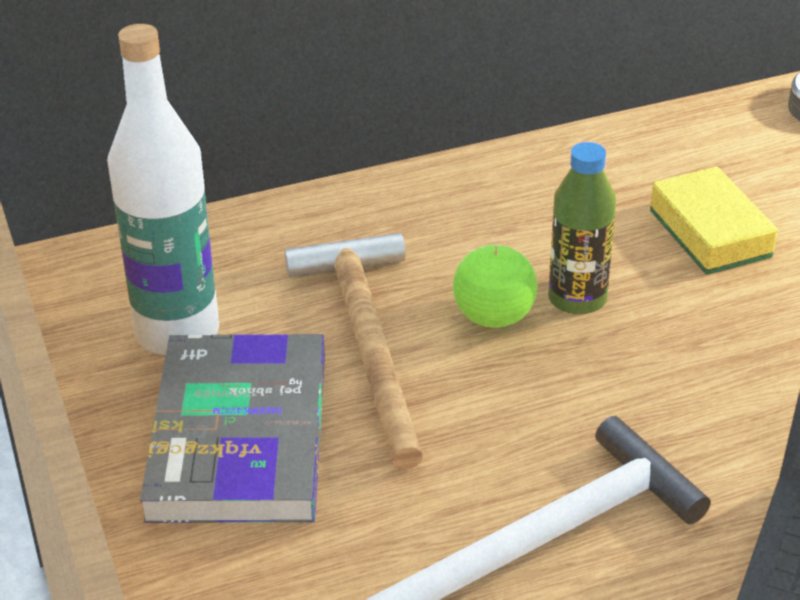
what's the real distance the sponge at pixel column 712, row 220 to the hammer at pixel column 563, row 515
roughly 40 centimeters
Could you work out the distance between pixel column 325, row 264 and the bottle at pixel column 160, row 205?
Around 22 centimeters.
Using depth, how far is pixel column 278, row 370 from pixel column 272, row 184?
My estimate is 53 centimeters.
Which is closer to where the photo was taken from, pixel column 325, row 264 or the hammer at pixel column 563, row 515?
Pretty sure it's the hammer at pixel column 563, row 515.
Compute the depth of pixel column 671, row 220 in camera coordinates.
About 153 centimeters from the camera.
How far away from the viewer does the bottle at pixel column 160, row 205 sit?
The bottle at pixel column 160, row 205 sits about 131 centimeters away.
